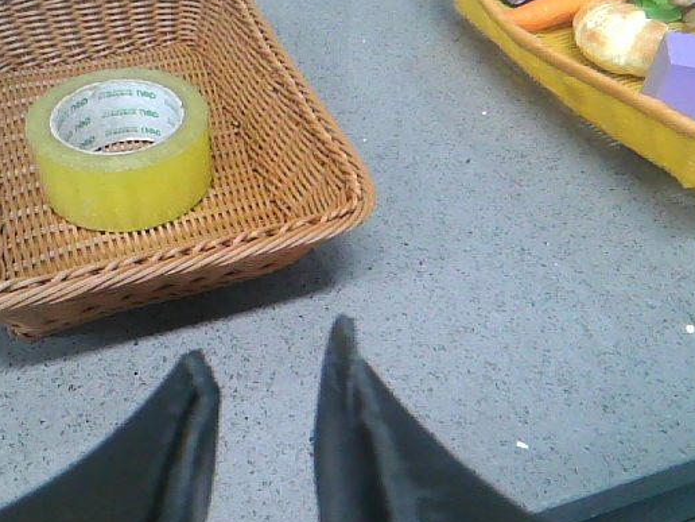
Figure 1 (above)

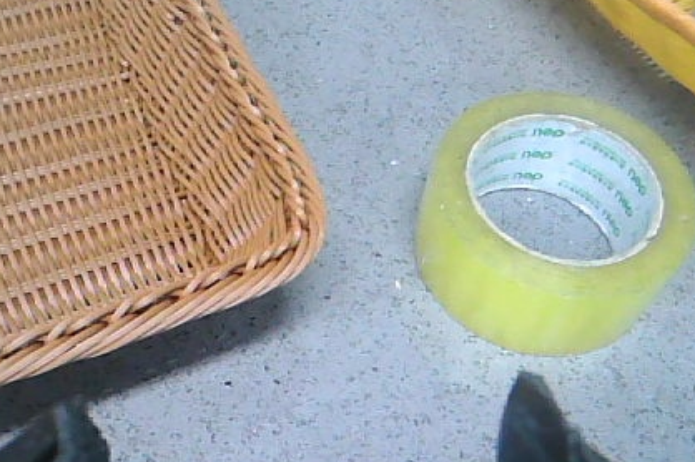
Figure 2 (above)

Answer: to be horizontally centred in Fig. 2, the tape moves left.
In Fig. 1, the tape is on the left.
